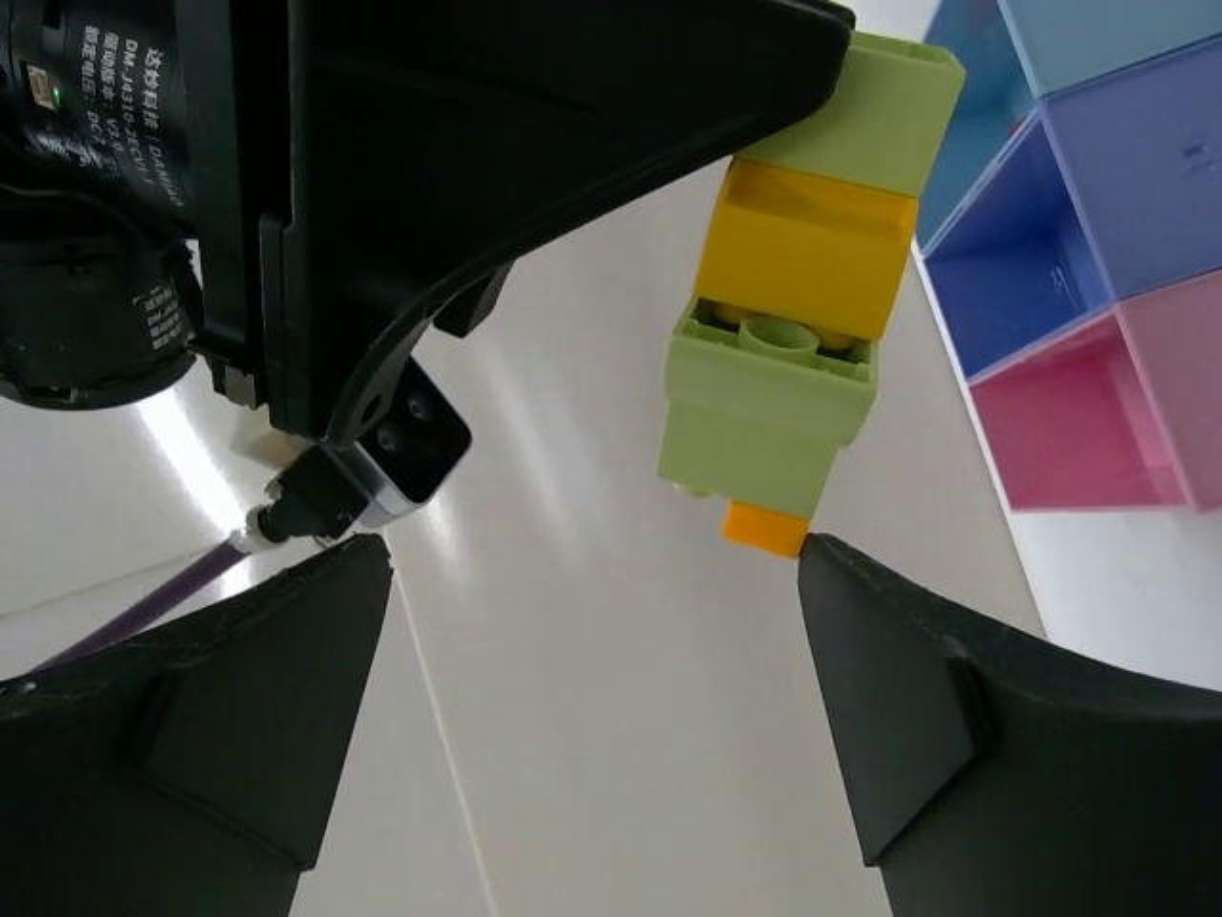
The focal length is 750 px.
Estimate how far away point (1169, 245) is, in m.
0.243
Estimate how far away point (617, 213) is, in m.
0.682
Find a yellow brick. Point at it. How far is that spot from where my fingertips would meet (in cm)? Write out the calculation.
Where the fingertips would meet: at (587, 550), depth ≈ 14.9 cm
Yellow brick: at (808, 249), depth ≈ 11.7 cm
Ahead = object depth - fingertip depth = 11.7 - 14.9 = -3.2 cm
Right of the fingertips ≈ 3.6 cm
Down from the fingertips ≈ -5.1 cm
Total distance = √(ahead² + right² + down²) = √((-3.2)² + 3.6² + (-5.1)²) = 7.0 cm
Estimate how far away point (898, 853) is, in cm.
10.0
